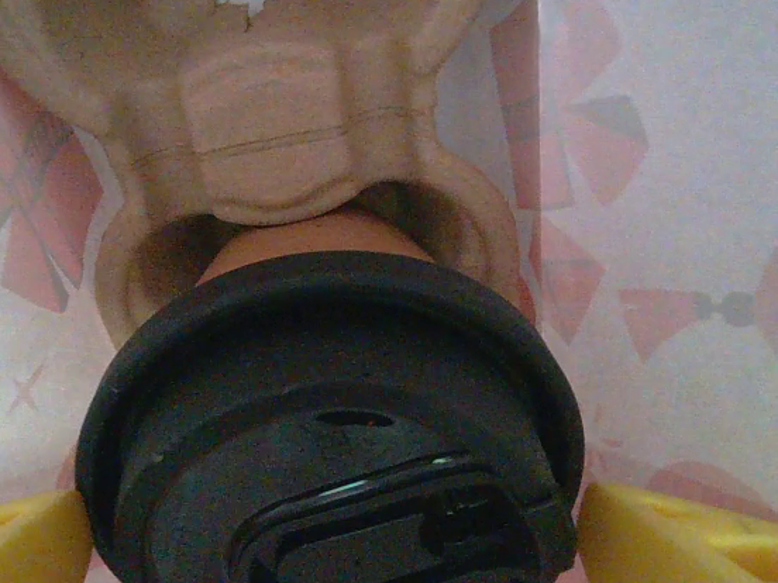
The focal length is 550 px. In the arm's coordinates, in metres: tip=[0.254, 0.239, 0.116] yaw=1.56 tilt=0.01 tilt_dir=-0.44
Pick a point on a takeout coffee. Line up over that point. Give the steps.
Takeout coffee: pixel (327, 392)
Spot straight below the gripper: (335, 514)
Gap right in the image ≈ -0.001 m
Gap up in the image ≈ 0.032 m
Image right, in the arm's axes = (cos(yaw), sin(yaw)) = (cos(1.56), sin(1.56)) = (0.011, 1.000)
Image up, in the arm's axes = (-sin(yaw), cos(yaw)) = (-1.000, 0.011)
Move = gap right · image right + gap up · image up = -0.001 · (0.011, 1.000) + 0.032 · (-1.000, 0.011) = (-0.032, -0.001) m
New position = tip + move = (0.254, 0.239) + (-0.032, -0.001) = (0.222, 0.238) m
Distance to move = √((-0.032)² + (-0.001)²) = 0.032 m
Lined up before moving (within 0.02 m)? 0.032 ≥ 0.02, so no
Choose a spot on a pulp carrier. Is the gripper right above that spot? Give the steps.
Pulp carrier: pixel (286, 124)
Spot straight below the gripper: (335, 514)
Gap right in the image ≈ -0.009 m
Gap up in the image ≈ 0.059 m
Image right, in the arm's axes = (cos(yaw), sin(yaw)) = (cos(1.56), sin(1.56)) = (0.011, 1.000)
Image up, in the arm's axes = (-sin(yaw), cos(yaw)) = (-1.000, 0.011)
Move = gap right · image right + gap up · image up = -0.009 · (0.011, 1.000) + 0.059 · (-1.000, 0.011) = (-0.059, -0.008) m
New position = tip + move = (0.254, 0.239) + (-0.059, -0.008) = (0.195, 0.231) m
Distance to move = √((-0.059)² + (-0.008)²) = 0.060 m
Lined up (within 0.02 m)? 0.060 ≥ 0.02, so no
